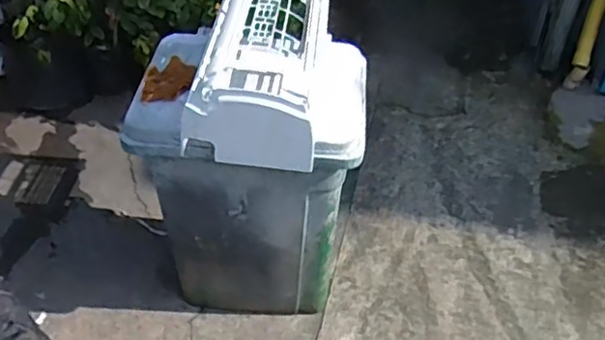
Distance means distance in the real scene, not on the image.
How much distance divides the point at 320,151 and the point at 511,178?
1.071 m

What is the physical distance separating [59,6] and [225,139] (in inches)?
46.83

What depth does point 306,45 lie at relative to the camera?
4.038ft

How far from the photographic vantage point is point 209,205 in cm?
142.1

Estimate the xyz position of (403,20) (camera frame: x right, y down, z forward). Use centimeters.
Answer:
(44.1, -65.1, 272.4)

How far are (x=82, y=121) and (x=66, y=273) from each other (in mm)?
794

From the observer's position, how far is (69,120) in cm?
236.2

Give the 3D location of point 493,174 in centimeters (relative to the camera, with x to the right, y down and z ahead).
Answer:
(64.6, 1.5, 211.2)

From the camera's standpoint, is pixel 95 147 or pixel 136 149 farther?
pixel 95 147

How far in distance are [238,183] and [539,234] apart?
1054 mm

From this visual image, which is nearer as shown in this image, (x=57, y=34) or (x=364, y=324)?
(x=364, y=324)

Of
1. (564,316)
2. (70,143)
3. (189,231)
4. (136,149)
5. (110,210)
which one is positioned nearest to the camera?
(136,149)

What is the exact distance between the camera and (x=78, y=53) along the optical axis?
2.260 meters

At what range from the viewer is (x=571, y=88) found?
2424 millimetres

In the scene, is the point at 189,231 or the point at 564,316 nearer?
the point at 189,231

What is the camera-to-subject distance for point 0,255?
1821 mm

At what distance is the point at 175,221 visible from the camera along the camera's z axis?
1.499 meters

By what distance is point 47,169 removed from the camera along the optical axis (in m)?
2.137

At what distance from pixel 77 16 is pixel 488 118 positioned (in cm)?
152.7

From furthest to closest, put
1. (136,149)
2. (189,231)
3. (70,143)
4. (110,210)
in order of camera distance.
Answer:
(70,143), (110,210), (189,231), (136,149)

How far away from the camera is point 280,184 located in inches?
54.20

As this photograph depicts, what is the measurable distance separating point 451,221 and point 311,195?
2.392 ft

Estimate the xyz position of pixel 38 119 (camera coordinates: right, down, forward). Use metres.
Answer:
(-0.971, -0.186, 2.293)
